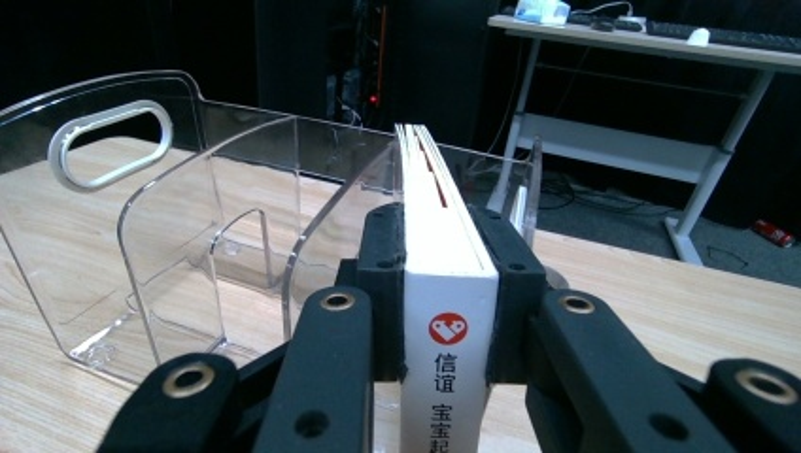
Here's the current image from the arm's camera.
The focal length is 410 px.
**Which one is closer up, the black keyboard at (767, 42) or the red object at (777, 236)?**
The black keyboard.

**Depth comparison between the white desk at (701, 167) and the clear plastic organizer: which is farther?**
The white desk.

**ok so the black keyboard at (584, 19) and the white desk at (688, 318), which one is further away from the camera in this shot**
The black keyboard.

